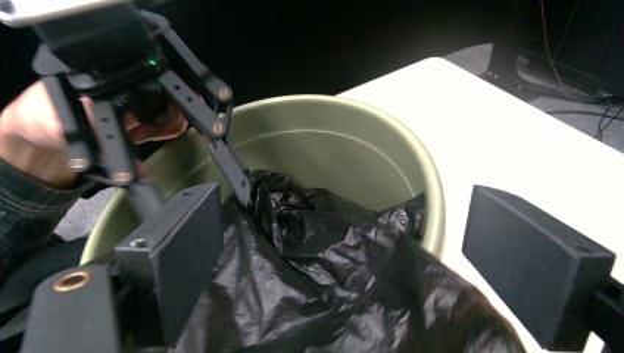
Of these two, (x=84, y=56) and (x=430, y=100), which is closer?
(x=84, y=56)

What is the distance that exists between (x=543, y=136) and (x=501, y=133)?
0.052 m

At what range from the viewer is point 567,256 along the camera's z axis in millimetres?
64

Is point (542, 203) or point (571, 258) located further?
point (542, 203)

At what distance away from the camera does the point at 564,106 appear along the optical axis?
4.677 feet

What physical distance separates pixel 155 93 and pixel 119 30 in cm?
3.7

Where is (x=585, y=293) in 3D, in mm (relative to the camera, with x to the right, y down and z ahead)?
(55, 24, 64)

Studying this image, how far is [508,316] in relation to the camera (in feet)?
0.976

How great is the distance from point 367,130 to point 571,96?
165.2 cm

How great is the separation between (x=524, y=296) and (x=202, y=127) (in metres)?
0.170

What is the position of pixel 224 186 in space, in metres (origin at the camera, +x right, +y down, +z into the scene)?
(-0.079, 0.009, 0.292)

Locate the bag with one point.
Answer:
(331, 293)

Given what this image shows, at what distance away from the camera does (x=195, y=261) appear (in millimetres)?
76

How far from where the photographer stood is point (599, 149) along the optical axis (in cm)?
40.6

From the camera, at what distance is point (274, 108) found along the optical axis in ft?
0.883

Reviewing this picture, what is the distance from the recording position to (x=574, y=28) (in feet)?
4.191

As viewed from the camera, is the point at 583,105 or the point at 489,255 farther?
the point at 583,105

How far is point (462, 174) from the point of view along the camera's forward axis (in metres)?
0.421
